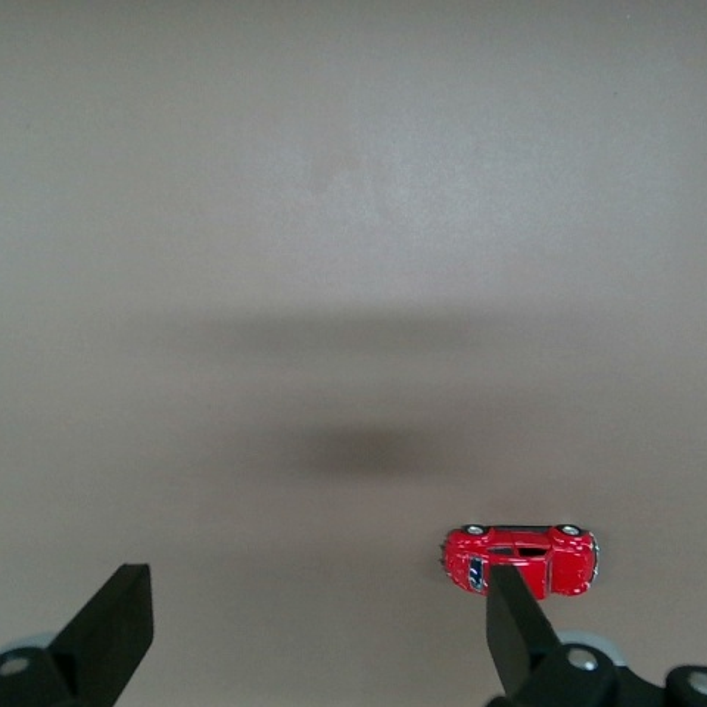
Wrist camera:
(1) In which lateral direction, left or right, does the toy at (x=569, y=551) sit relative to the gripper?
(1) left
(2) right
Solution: (2) right
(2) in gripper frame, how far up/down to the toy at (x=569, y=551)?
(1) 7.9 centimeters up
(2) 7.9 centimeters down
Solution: (2) 7.9 centimeters down
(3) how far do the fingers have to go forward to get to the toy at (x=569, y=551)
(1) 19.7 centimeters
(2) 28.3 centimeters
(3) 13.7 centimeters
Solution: (1) 19.7 centimeters
